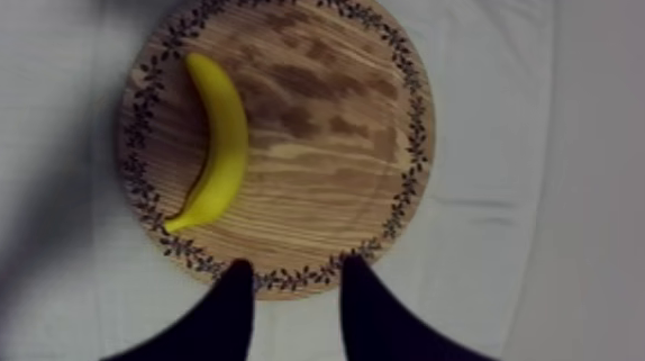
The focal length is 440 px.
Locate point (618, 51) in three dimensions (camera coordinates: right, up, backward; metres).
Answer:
(0.375, 0.161, -0.442)

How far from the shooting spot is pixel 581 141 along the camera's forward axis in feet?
1.625

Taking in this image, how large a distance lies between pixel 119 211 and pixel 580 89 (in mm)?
552

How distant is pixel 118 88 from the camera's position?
32.3 cm

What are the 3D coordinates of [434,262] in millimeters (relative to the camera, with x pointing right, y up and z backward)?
(128, -94, -486)

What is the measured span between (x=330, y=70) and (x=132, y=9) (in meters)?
0.186

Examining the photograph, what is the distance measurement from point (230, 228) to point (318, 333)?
0.154 meters

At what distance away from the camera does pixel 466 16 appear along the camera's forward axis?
0.446 meters

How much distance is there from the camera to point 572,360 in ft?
1.603

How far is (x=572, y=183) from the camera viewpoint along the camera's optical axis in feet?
1.666

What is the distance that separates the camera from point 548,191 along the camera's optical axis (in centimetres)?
53.6

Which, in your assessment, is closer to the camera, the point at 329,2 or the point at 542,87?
the point at 329,2

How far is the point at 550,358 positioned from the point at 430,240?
0.897 feet

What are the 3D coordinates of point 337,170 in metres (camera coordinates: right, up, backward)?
(0.014, 0.010, -0.413)

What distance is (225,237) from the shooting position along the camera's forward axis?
0.376 m

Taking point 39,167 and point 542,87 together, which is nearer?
point 39,167

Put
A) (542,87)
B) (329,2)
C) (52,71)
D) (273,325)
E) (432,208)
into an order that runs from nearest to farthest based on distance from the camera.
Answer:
1. (52,71)
2. (329,2)
3. (273,325)
4. (432,208)
5. (542,87)

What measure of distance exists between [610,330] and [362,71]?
1.466ft

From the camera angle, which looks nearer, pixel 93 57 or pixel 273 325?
pixel 93 57

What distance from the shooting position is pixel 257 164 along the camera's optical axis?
15.01 inches

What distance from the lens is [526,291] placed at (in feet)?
1.835

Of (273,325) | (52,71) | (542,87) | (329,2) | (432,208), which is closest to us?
(52,71)
